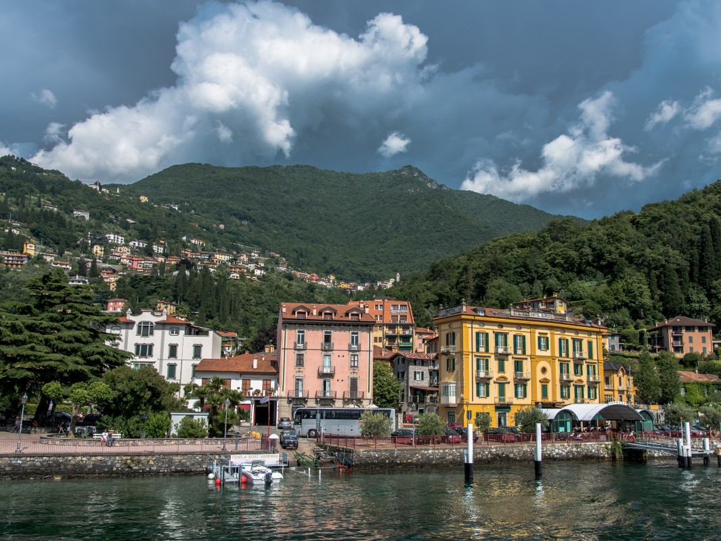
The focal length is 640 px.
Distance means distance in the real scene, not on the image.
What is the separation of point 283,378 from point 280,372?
0.67 meters

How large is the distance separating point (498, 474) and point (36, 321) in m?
35.4

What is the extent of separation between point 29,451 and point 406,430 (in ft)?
85.0

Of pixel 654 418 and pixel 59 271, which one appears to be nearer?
pixel 59 271

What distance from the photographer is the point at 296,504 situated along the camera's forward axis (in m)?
31.0

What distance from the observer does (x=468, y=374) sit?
2364 inches

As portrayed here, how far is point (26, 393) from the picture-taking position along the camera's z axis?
4767 cm

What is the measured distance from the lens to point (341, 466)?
42.5 metres

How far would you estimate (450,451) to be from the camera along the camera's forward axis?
4528 centimetres

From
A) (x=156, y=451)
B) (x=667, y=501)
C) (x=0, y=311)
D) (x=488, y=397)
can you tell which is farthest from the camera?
(x=488, y=397)

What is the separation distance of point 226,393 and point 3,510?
888 inches

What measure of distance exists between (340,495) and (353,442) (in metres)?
11.7

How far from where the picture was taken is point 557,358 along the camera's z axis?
64.7m

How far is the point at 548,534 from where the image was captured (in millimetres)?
25230

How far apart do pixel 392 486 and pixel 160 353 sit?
40.4 meters

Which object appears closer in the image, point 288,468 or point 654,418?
point 288,468

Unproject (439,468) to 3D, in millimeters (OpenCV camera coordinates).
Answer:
(5505, 13723, 44193)

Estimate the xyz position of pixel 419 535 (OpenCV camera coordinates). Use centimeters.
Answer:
(231, 1038, 2493)

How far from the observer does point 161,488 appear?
1374 inches

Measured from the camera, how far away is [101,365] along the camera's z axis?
50989 millimetres

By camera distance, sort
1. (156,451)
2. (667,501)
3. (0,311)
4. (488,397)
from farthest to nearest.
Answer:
(488,397), (0,311), (156,451), (667,501)

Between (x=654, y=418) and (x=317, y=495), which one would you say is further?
(x=654, y=418)

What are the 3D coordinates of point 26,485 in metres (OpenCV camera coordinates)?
(-18.02, 11.63, 35.24)
